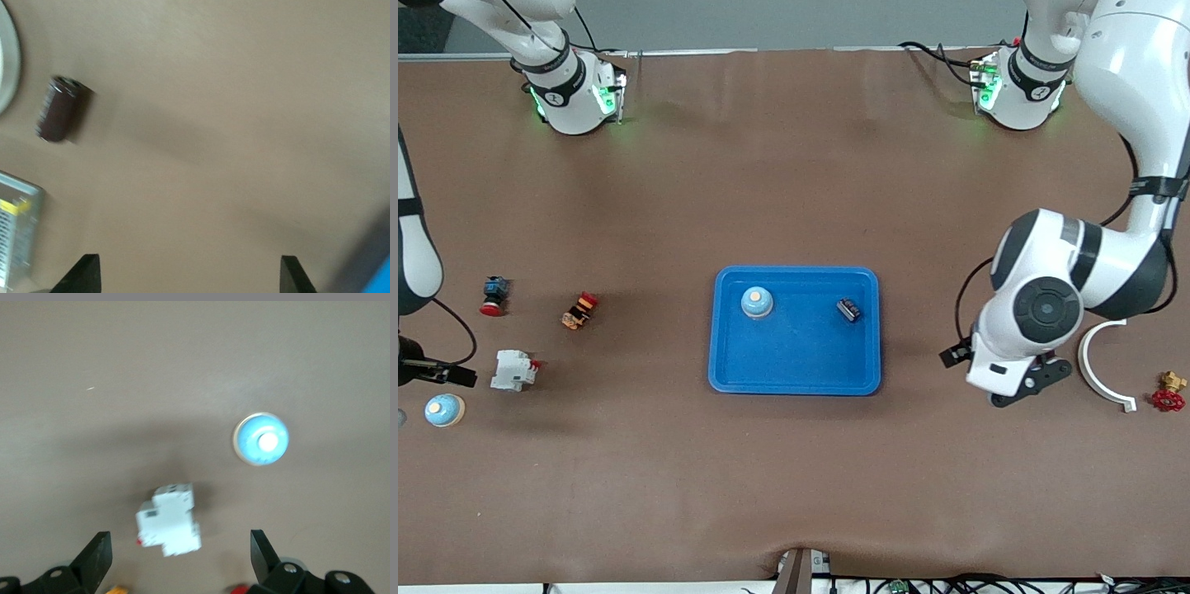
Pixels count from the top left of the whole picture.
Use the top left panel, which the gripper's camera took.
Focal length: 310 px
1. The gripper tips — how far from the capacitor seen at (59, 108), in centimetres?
about 21.3 centimetres
